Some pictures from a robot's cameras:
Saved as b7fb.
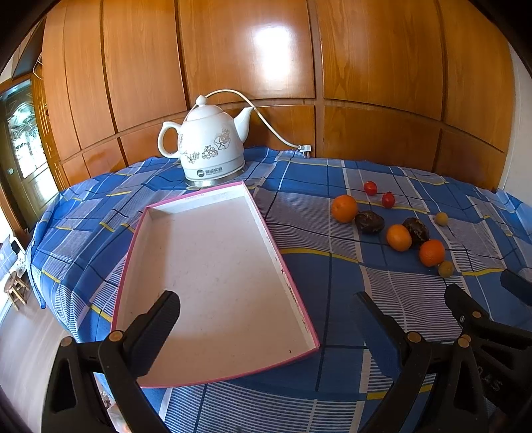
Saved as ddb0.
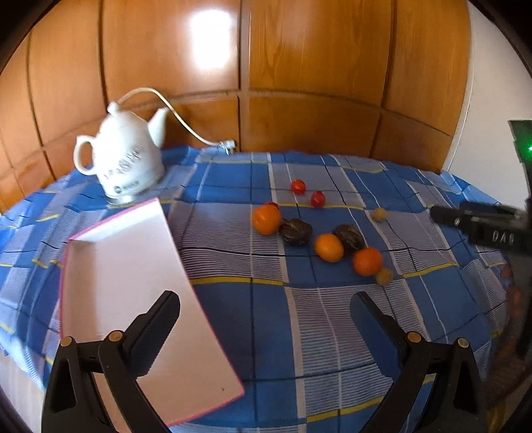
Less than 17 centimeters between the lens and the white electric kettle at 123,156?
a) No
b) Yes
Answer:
a) No
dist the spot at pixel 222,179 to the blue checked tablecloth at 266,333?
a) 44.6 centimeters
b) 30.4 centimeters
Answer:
b) 30.4 centimeters
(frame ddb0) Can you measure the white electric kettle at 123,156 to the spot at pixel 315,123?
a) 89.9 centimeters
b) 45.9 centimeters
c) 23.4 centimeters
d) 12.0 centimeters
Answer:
b) 45.9 centimeters
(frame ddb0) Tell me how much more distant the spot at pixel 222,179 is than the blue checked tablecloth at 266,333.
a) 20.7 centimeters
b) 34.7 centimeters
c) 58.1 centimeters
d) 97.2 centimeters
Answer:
a) 20.7 centimeters
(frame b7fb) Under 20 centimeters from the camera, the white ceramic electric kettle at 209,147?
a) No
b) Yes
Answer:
a) No
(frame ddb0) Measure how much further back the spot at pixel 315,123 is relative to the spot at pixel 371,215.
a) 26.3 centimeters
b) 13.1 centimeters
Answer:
b) 13.1 centimeters
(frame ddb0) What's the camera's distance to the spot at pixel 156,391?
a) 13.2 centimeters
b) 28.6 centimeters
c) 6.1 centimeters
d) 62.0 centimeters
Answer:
a) 13.2 centimeters
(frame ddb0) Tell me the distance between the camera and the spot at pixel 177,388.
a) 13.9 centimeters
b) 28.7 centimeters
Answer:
a) 13.9 centimeters
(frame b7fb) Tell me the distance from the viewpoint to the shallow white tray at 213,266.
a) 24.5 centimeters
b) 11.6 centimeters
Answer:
a) 24.5 centimeters
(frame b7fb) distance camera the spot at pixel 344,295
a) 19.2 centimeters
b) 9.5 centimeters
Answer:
a) 19.2 centimeters
